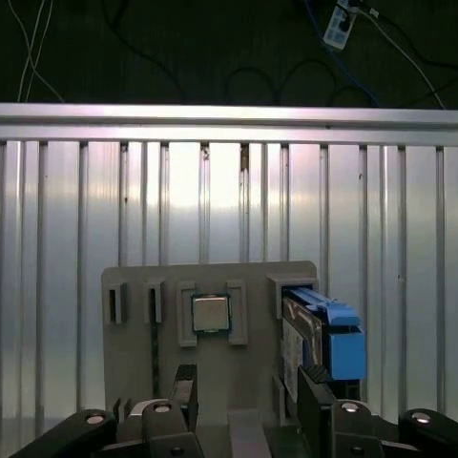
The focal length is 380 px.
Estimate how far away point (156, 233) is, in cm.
37.3
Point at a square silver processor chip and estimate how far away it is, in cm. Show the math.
Location: (210, 309)
Opposite edges: (209, 295), (212, 331)
Size in the image = sqrt((212 - 209)**2 + (331 - 295)**2) = 36 px
Physical size ~ 3.4 cm
Depth = focal length * physical size / size in the image = 380 * 3.4 / 36 = 35.9 cm
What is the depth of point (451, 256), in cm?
38.2
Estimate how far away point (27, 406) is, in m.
0.364
